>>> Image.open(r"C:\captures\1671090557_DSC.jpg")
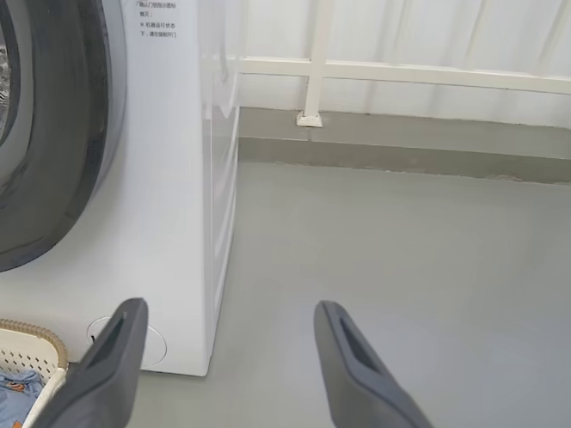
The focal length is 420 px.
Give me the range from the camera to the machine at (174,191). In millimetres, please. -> 400
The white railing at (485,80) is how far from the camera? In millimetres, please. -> 1200
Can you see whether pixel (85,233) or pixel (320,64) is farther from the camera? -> pixel (320,64)
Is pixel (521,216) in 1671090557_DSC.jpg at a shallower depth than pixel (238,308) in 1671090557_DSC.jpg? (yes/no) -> no
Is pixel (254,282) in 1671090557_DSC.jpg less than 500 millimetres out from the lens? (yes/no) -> no
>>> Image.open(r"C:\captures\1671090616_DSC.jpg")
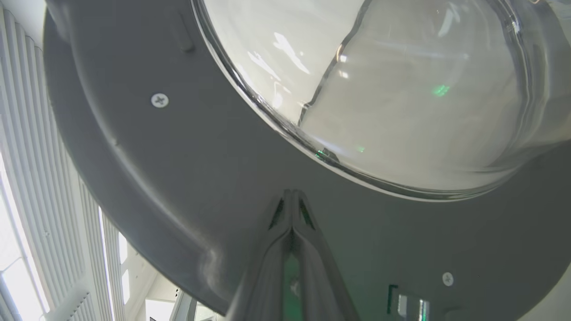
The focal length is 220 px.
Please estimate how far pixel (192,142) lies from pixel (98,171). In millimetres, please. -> 36
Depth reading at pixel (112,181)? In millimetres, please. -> 84
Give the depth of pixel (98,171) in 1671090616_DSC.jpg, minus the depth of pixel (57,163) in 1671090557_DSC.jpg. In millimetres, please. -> -256
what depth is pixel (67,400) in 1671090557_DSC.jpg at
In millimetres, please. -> 65
